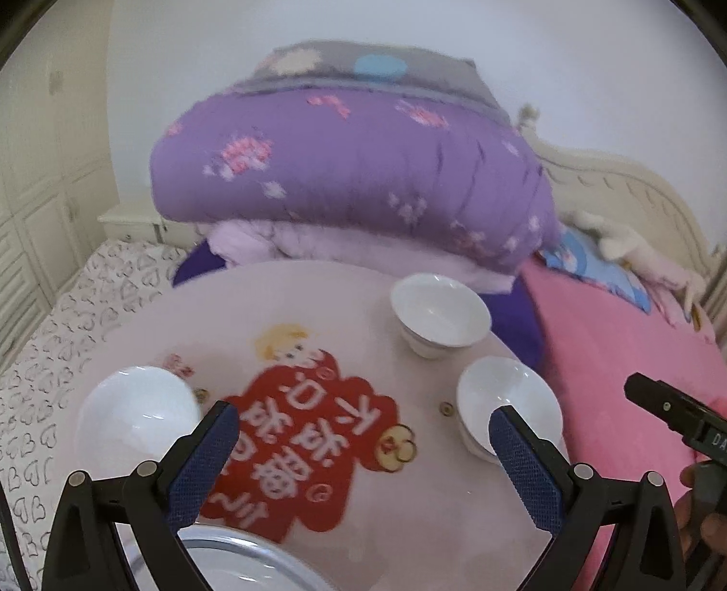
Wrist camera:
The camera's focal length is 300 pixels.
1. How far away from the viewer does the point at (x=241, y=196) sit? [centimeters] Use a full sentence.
The z-distance from the camera to the point at (x=241, y=196) is 58.7 centimeters.
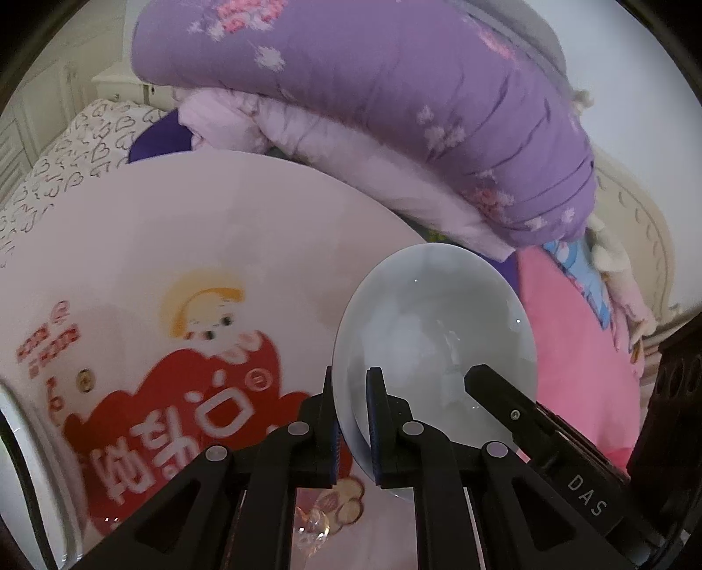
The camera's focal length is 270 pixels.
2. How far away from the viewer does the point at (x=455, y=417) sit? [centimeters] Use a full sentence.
The z-distance from the camera to the point at (x=455, y=417) is 14.6 centimeters.
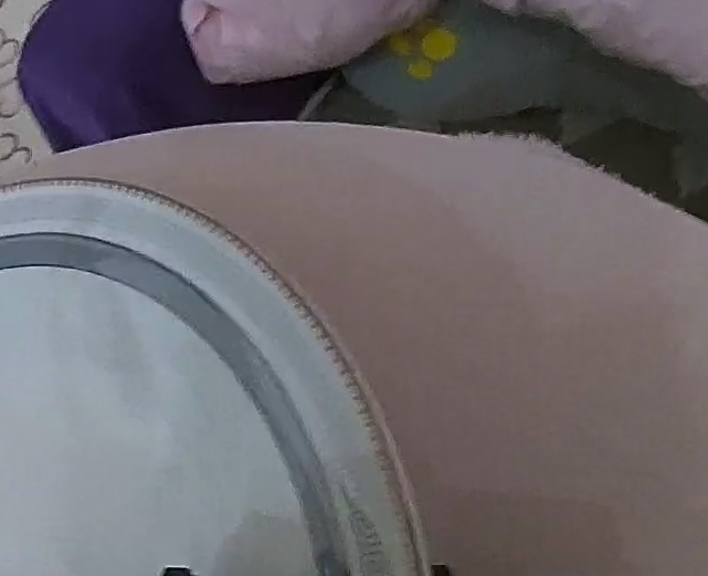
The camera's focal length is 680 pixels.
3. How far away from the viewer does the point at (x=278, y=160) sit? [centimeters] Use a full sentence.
The z-distance from the camera to the point at (x=278, y=160) is 16.4 centimeters.
